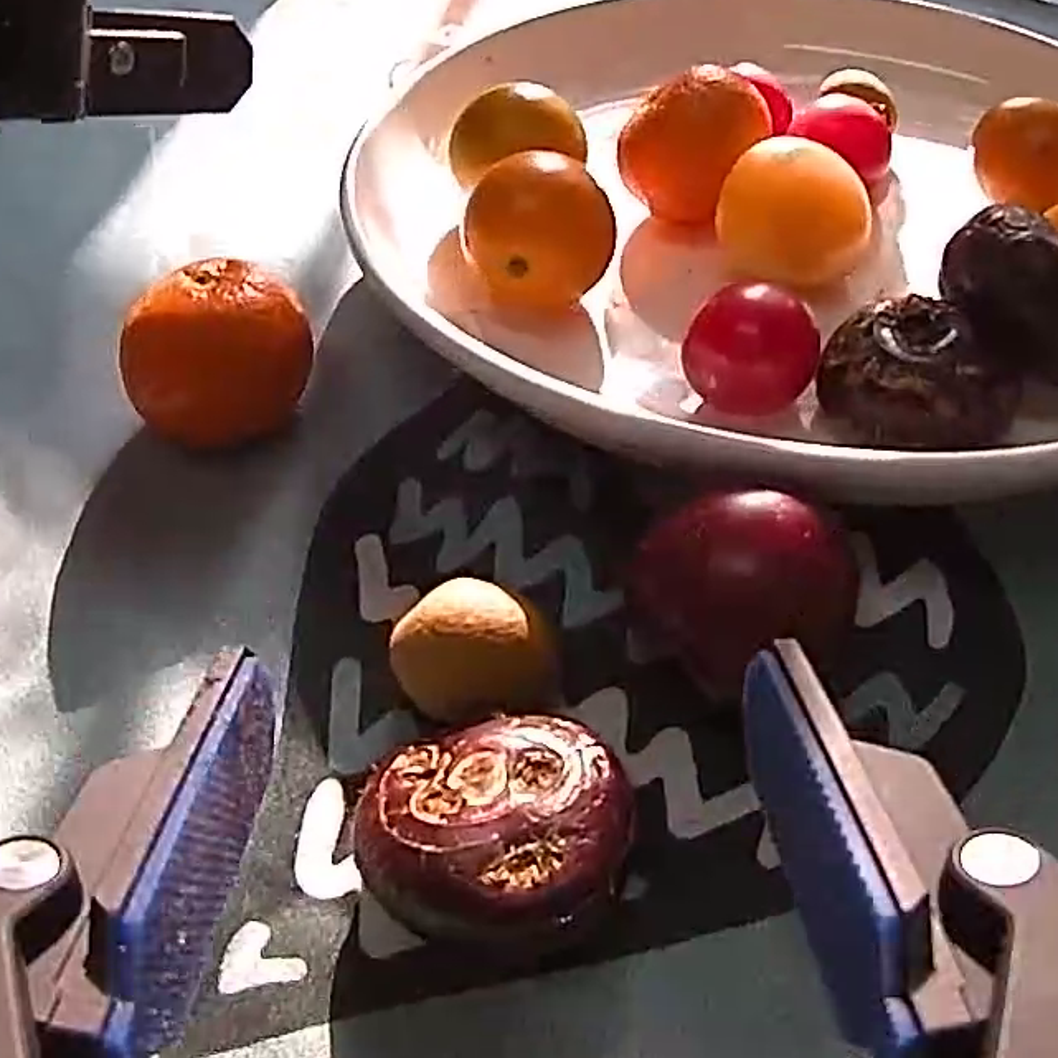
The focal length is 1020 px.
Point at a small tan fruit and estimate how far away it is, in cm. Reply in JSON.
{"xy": [467, 649], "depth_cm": 16.1}
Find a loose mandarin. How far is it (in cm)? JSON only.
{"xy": [213, 350], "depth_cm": 21.4}
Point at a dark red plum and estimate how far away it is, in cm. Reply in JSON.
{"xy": [740, 580], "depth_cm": 15.6}
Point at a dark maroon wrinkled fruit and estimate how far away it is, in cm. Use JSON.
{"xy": [495, 824], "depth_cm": 13.4}
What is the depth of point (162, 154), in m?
0.338
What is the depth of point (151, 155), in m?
0.339
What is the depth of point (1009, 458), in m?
0.160
